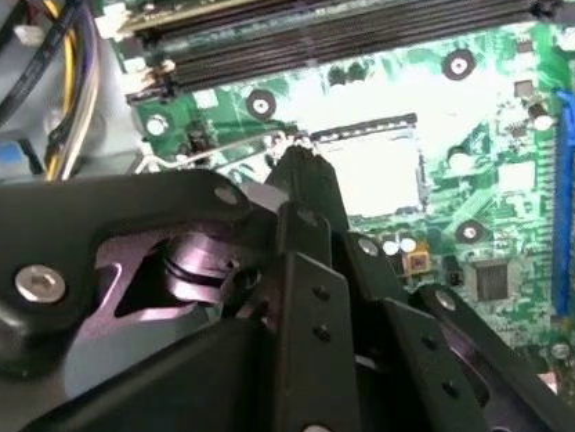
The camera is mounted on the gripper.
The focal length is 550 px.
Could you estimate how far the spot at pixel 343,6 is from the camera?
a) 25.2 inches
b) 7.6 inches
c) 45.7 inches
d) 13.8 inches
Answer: b)
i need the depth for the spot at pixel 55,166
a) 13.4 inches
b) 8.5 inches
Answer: b)
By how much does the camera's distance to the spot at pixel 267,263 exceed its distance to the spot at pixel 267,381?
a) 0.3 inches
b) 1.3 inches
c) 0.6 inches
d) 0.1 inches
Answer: b)
